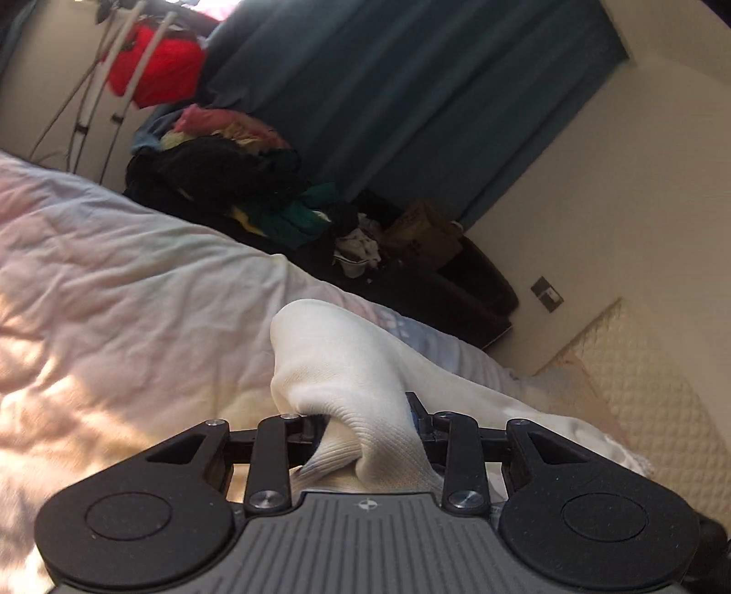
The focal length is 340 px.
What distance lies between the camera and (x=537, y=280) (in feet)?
4.688

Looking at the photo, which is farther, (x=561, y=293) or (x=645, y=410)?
(x=561, y=293)

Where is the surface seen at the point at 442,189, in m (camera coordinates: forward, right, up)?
(1.648, 0.384, 0.670)

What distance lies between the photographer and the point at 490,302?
1.454 metres

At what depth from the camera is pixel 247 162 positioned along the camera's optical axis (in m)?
0.849

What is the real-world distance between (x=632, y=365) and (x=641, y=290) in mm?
329

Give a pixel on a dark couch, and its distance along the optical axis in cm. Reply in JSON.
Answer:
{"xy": [434, 283], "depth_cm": 111.1}

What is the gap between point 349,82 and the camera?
116.4 centimetres

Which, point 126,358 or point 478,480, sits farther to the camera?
point 126,358

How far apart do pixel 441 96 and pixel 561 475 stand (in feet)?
5.256

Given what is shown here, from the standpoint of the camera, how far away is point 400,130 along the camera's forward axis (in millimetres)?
1359

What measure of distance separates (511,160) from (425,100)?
625 millimetres

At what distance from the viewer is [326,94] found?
1187 mm

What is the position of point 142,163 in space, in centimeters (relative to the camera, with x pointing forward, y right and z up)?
(79.7, -69.4, 47.6)

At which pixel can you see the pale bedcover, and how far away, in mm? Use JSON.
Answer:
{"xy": [114, 274], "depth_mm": 318}

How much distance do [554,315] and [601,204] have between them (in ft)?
1.908

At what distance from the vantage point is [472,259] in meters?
1.606

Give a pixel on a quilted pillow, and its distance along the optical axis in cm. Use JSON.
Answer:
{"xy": [640, 389], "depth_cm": 84.2}

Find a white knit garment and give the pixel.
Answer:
(338, 361)

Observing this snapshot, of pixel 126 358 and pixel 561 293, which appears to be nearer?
pixel 126 358

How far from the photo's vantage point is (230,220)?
897mm
